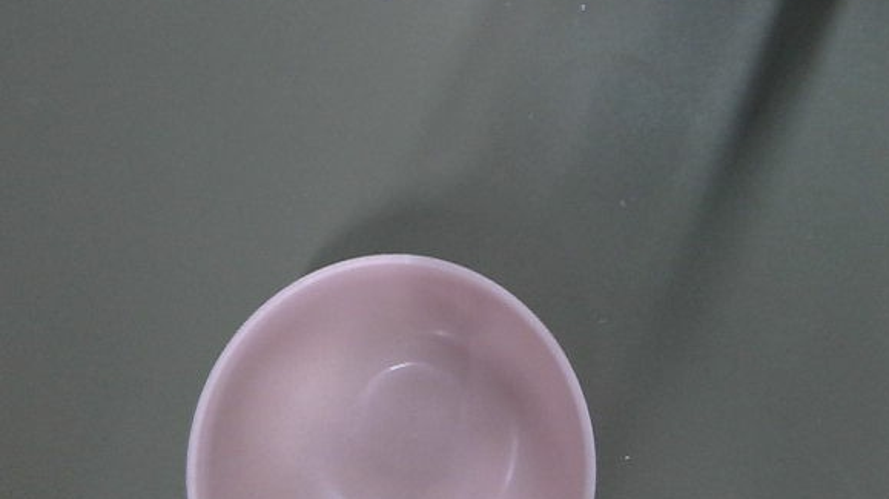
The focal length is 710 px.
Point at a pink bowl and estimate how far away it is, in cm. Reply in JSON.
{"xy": [393, 403], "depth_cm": 28.6}
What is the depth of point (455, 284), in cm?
25.5
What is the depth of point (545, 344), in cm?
24.3
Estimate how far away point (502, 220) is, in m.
0.30
